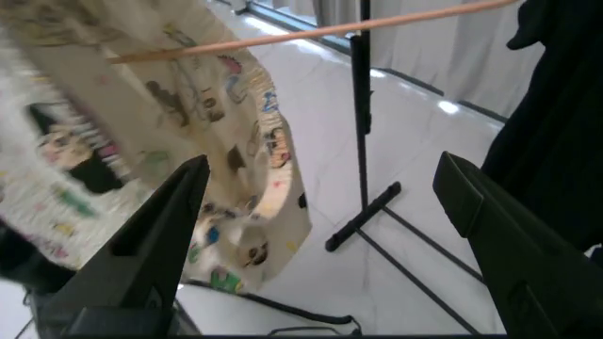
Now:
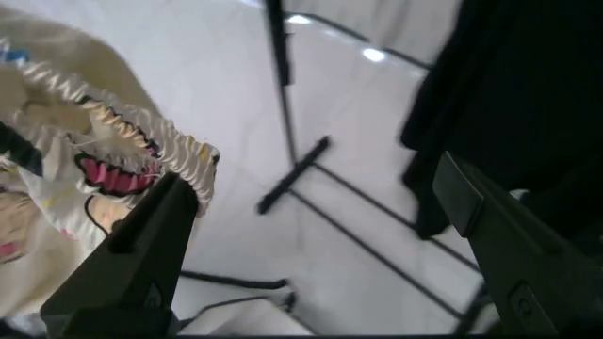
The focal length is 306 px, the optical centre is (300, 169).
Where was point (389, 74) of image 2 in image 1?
[463, 126]
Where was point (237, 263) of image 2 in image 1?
[305, 295]
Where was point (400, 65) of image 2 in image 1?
[475, 117]
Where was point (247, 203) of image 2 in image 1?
[317, 239]
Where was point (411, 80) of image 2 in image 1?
[485, 131]
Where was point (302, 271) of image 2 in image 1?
[367, 312]
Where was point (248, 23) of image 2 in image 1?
[328, 76]
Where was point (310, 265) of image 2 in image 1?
[375, 306]
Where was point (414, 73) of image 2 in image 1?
[488, 125]
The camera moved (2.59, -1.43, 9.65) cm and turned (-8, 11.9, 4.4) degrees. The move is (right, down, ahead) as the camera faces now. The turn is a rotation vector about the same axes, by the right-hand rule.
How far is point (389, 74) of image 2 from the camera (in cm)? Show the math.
Match in image 1: (463, 126)
Lens distortion: small
With the camera's turn undone = (463, 126) rotated by (8, -11.9, -4.4) degrees = (387, 77)
Disparity in y = 77 - 74 = 3 px, too small to triangulate
Estimated depth ~ 140.0 cm
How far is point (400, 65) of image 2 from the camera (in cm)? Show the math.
Match in image 1: (475, 117)
Lens distortion: small
With the camera's turn undone = (475, 117) rotated by (8, -11.9, -4.4) degrees = (397, 68)
Disparity in x = 397 - 400 = -3 px, too small to triangulate
Estimated depth ~ 142.3 cm
